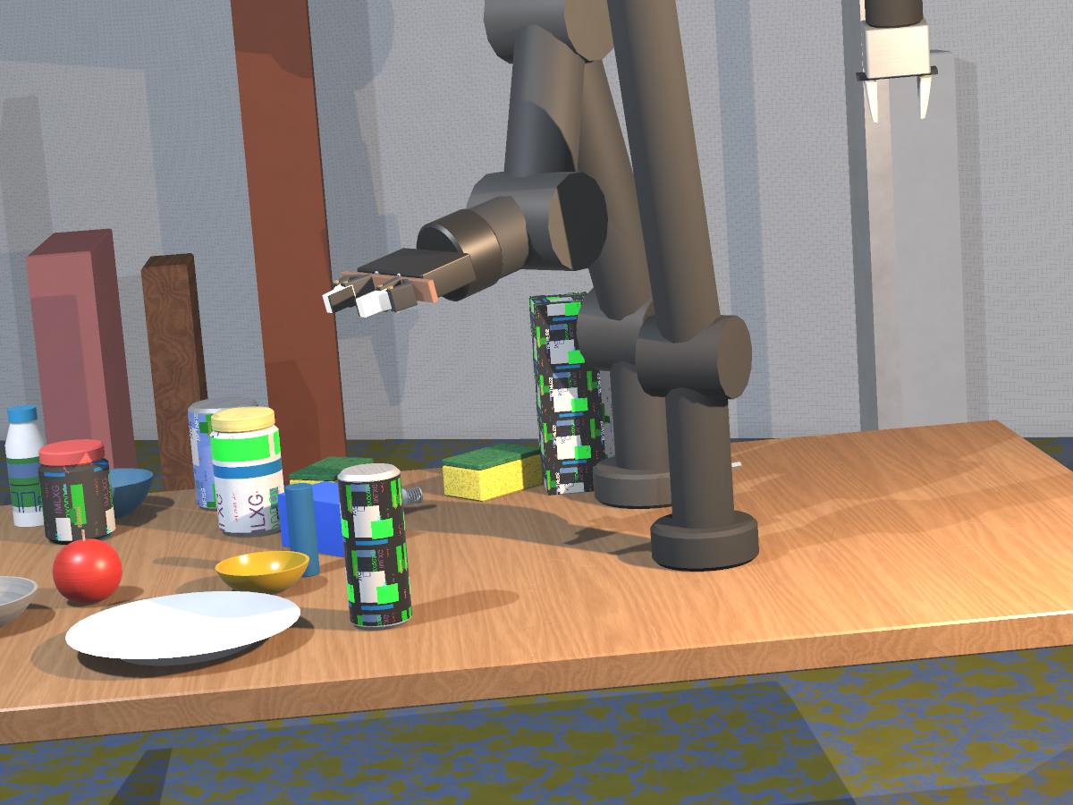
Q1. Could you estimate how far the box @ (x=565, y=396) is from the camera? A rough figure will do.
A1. 2.4 m

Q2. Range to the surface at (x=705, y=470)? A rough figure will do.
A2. 2.0 m

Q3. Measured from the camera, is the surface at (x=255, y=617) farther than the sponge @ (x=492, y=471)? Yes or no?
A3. no

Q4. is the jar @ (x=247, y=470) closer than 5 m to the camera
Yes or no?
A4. yes

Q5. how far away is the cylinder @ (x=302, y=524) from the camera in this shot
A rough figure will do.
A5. 2.1 m

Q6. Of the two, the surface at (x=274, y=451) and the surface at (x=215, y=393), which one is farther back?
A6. the surface at (x=215, y=393)

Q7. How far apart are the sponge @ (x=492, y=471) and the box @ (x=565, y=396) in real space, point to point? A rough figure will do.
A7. 0.1 m

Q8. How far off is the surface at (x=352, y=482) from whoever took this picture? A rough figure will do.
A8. 1.9 m

